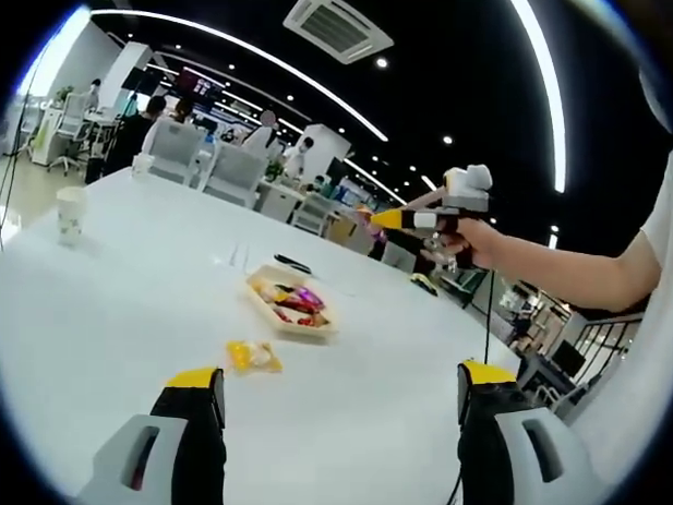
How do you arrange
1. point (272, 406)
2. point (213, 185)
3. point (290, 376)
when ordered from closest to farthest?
point (272, 406) < point (290, 376) < point (213, 185)

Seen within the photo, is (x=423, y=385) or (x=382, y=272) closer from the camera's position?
(x=423, y=385)

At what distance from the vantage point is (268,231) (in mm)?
870

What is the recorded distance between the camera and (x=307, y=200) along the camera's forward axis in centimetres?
301.5

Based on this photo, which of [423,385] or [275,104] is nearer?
[423,385]

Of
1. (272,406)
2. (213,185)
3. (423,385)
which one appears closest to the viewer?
(272,406)

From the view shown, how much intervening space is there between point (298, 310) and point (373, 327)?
22.7 centimetres

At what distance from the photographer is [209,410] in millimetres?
61

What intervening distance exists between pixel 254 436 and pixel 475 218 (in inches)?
15.61

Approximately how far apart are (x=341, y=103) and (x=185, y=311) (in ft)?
13.360

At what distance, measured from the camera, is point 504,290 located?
461.5 cm

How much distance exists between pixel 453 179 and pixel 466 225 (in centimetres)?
7.3

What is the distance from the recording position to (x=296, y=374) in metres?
0.294

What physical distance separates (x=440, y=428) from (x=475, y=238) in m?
0.337

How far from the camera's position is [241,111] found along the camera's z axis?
16.906 feet

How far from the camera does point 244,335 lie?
31.3 centimetres

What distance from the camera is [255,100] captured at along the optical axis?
495.4 centimetres

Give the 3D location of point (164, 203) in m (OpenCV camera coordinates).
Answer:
(-0.521, -0.154, 0.548)

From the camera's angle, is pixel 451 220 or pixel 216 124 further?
pixel 216 124

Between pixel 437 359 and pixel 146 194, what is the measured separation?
101.6 cm

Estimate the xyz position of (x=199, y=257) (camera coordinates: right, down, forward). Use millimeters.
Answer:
(-289, 9, 426)

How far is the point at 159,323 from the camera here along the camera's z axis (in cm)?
22.7

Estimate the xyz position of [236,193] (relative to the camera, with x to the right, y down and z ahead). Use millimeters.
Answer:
(-807, -480, 1705)
